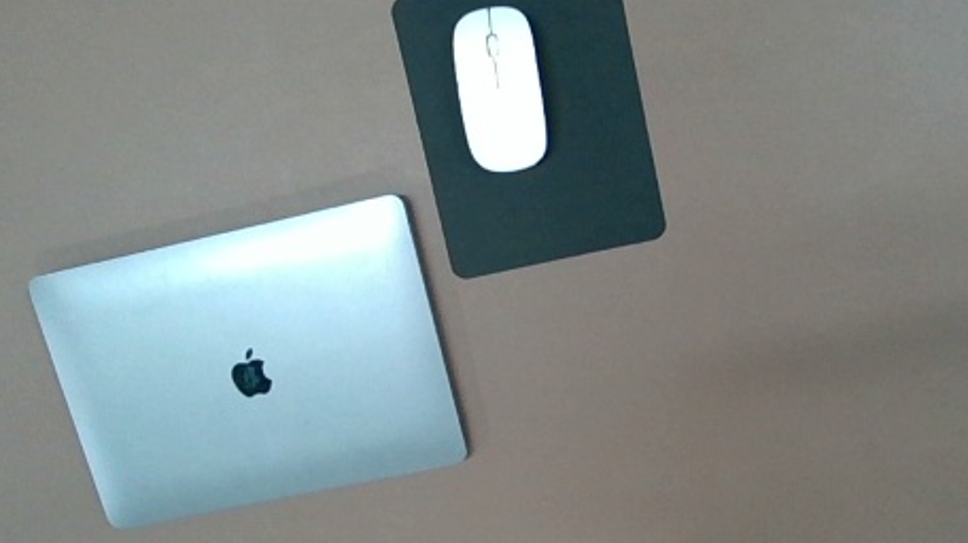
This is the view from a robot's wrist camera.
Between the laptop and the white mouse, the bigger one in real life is the laptop.
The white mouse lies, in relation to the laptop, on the right side of it in the image.
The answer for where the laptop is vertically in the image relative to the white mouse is down.
